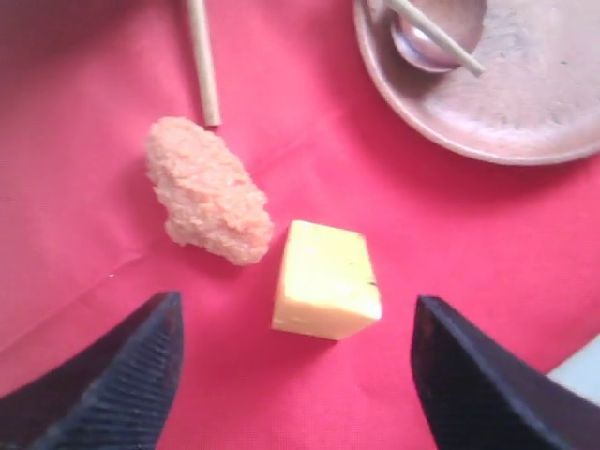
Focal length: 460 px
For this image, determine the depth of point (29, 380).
About 8.1 inches.
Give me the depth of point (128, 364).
About 3.3 inches.
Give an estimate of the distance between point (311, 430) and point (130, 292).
About 4.0 inches.
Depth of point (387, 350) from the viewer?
About 8.1 inches.
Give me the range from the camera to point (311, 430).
About 8.0 inches.
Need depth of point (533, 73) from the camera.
About 8.0 inches.
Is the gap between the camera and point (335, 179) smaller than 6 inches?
No.
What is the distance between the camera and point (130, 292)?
About 8.2 inches.
